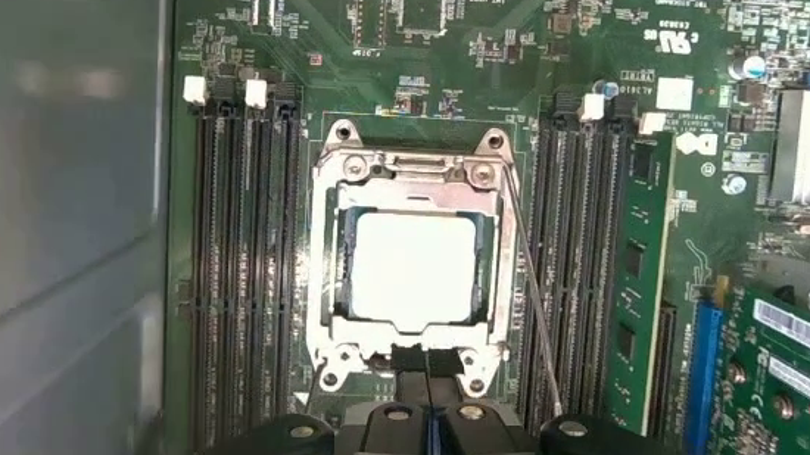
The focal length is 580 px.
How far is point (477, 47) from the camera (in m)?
0.216
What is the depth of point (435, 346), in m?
0.216
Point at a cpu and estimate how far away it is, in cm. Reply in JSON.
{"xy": [416, 267], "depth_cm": 21.3}
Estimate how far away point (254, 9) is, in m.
0.212
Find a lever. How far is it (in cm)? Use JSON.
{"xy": [539, 314], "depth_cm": 21.5}
